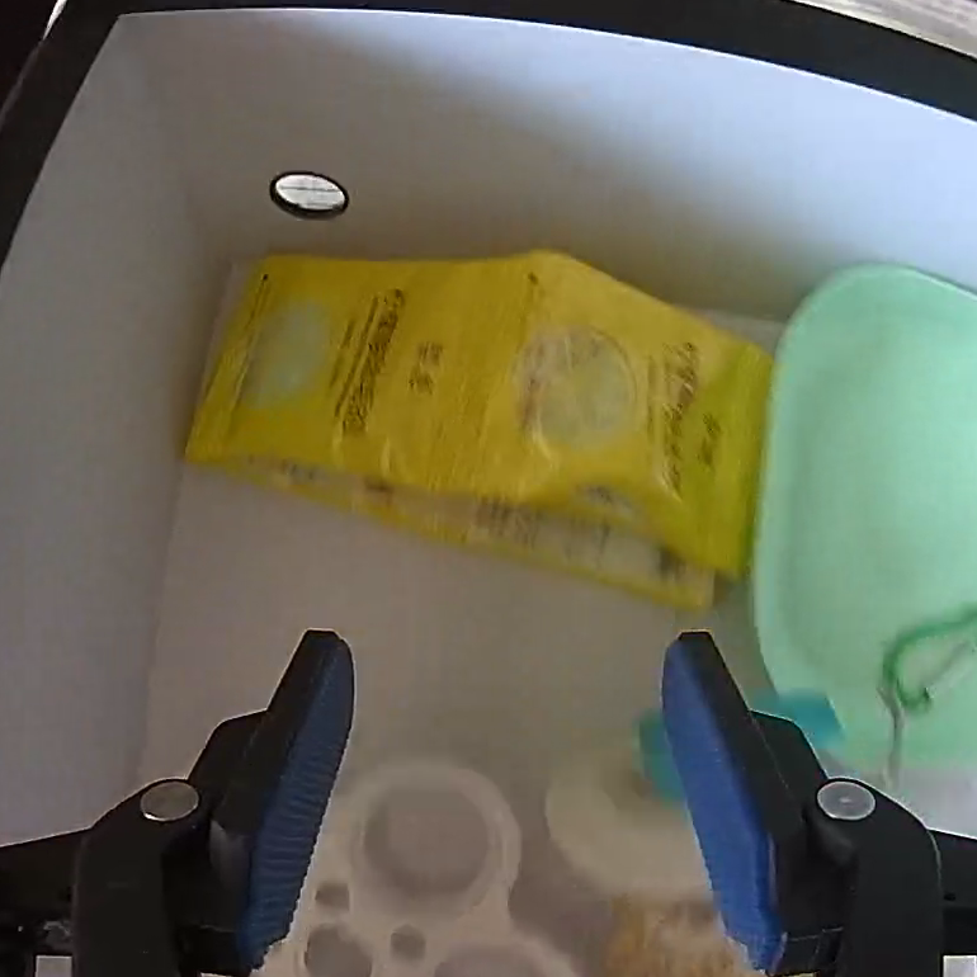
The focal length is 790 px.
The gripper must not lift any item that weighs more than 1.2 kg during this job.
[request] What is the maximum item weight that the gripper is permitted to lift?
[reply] 1.2 kg
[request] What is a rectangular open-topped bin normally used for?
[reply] It is normally used for storing and holding loose items together.
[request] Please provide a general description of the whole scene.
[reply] The photo looks down into a white bin with a dark rim, in which several items lie on a pale floor. A yellow printed package rests near the far wall, a mint green dish-like object is at the right, and a pale object with round openings is near the bottom. Two gripper fingers with blue pads extend into the view from below.
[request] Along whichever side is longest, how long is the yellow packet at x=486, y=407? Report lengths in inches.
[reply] 6.6 inches.
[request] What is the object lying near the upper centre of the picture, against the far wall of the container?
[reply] It is a piece of yellow plastic packaging with dark printing on it.
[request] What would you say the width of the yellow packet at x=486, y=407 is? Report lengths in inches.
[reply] 3.3 inches.
